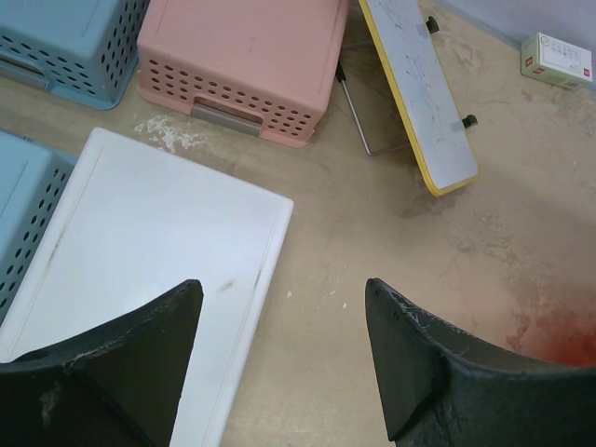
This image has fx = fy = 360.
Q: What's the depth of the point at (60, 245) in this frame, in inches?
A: approx. 11.4 inches
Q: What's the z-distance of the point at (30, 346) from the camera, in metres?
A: approx. 0.276 metres
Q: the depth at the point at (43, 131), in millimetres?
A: approx. 371 millimetres
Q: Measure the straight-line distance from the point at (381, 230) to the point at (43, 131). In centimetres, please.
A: approx. 39.8 centimetres
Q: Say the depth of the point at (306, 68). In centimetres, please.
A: approx. 37.2 centimetres
